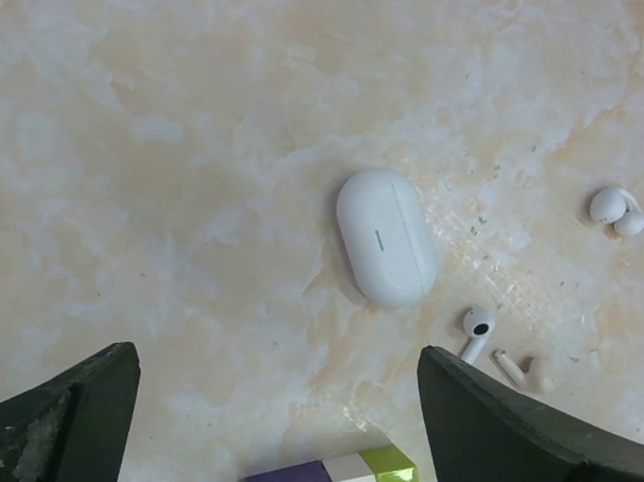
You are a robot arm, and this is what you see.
Give your best guess for how wide the cream charging case located at (385, 234) is. (in m) Return JSON.
Answer:
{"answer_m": 0.039}
Can u tell how long the cream charging case located at (385, 234) is
(in m) Return JSON.
Answer:
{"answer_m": 0.065}
What's the depth of the cream charging case located at (385, 234) in this frame, in m? Return JSON.
Answer:
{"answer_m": 0.242}
